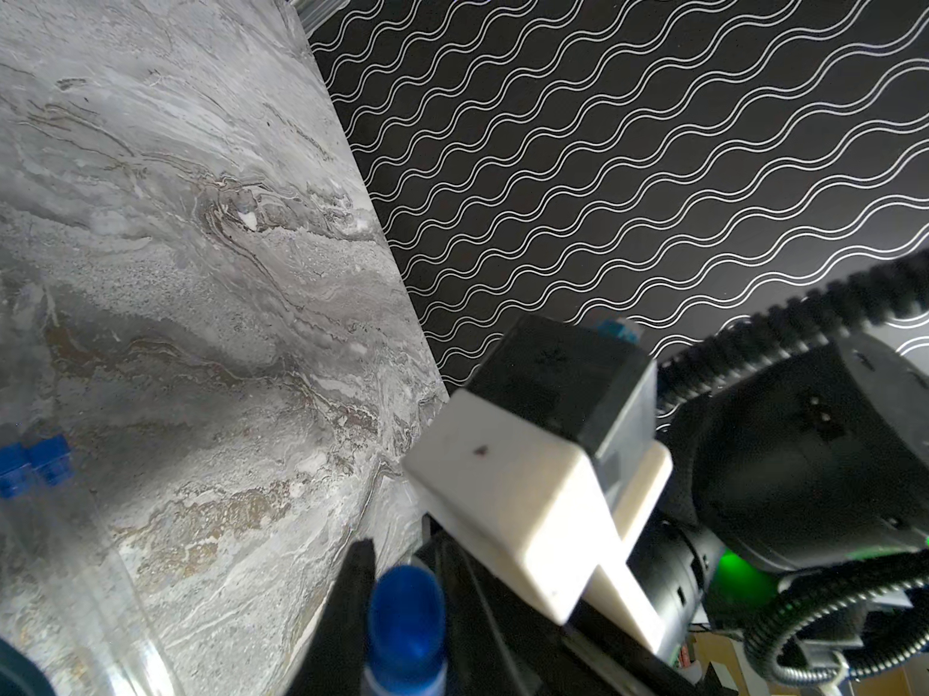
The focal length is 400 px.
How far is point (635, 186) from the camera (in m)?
0.55
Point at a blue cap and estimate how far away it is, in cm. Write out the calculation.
Pixel: (405, 612)
Edges: (367, 630), (444, 630)
Size in the image = 444 − 367 = 77 px
Physical size ≈ 1.3 cm
Distance from the camera = focal length × physical size / size in the image = 400 × 1.3 / 77 = 6.8 cm
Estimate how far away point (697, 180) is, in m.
0.52
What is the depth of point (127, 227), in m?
0.27
